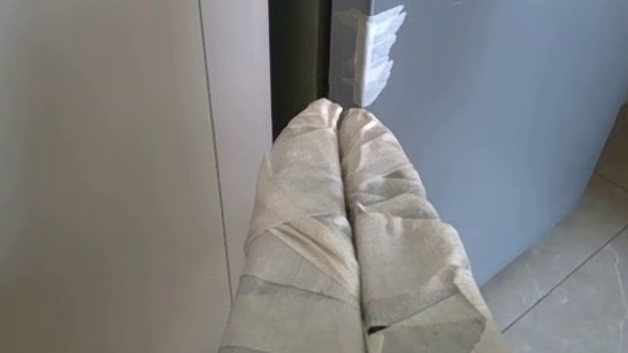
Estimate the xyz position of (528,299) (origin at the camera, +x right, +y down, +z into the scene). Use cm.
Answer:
(35.3, 20.4, 120.1)

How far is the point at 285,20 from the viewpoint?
62.1 cm

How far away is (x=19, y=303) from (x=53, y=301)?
3.3 cm

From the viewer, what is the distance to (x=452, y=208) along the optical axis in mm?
889

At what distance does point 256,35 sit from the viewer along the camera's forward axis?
59.8cm

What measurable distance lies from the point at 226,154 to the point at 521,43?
33.8cm

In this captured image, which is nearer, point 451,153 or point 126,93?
point 126,93

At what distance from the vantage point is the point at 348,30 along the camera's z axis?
576 mm

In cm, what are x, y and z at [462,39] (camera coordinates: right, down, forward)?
(13.8, -12.8, 67.2)

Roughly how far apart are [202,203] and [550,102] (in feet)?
1.598

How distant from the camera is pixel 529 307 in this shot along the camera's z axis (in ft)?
3.896

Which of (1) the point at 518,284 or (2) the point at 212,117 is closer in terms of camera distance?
(2) the point at 212,117

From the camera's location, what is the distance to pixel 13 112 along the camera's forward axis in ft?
1.535

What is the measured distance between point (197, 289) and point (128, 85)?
0.297 meters

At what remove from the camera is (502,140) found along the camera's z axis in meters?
0.875

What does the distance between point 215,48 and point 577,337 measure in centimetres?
84.9

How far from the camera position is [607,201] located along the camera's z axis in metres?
1.356

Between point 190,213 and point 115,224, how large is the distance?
0.085m

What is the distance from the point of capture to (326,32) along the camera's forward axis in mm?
611

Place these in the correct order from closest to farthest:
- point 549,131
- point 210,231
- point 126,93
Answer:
point 126,93 → point 210,231 → point 549,131

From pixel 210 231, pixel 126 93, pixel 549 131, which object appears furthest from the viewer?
pixel 549 131

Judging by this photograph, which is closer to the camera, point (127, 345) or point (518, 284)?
point (127, 345)

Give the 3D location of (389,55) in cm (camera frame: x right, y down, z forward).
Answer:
(6.2, -10.2, 60.0)
